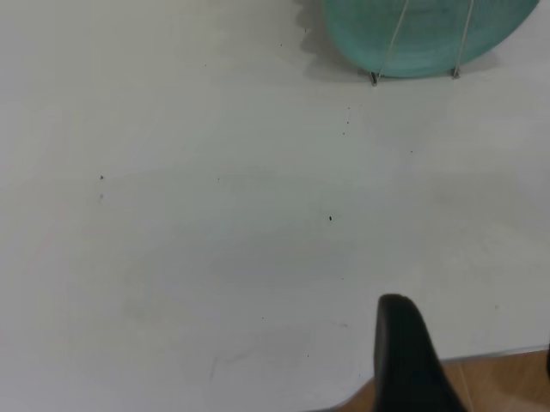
Give the depth of the surface at column 530, row 208 relative to the camera. Measure in m.
=> 0.482
What distance separates the surface at column 519, row 331 from the camera? Measure in m.
=> 0.436
What is the depth value of the surface at column 369, row 353? Measure in m.
=> 0.098
Tell me the distance between the camera and the surface at column 310, row 257. Measure in m.
=> 0.468
Tell me the distance from the viewpoint to the surface at column 202, row 263. Measure in m.
=> 0.469
Estimate the distance between the camera and the surface at column 185, row 203. Measure in m.
=> 0.496
Estimate how far from the lens the surface at column 447, row 186 is. Measure in m.
=> 0.490
